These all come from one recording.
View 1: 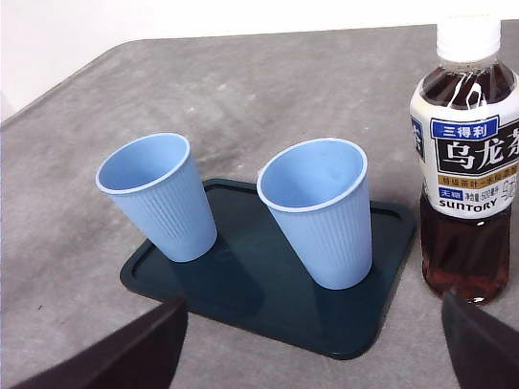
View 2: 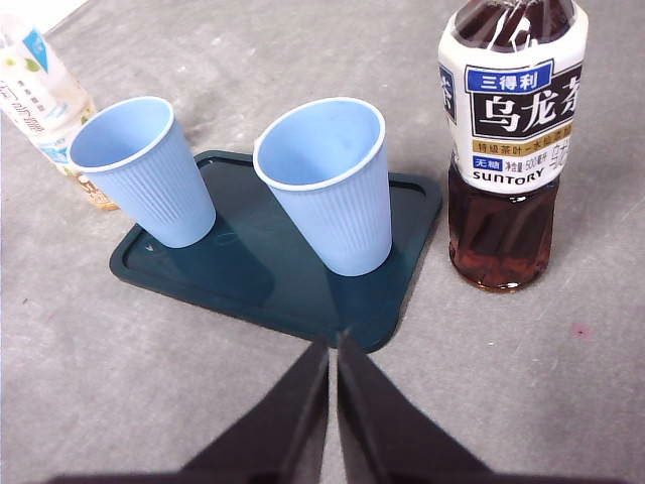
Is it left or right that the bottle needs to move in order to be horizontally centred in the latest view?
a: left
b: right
b
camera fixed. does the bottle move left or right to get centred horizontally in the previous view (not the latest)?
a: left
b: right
a
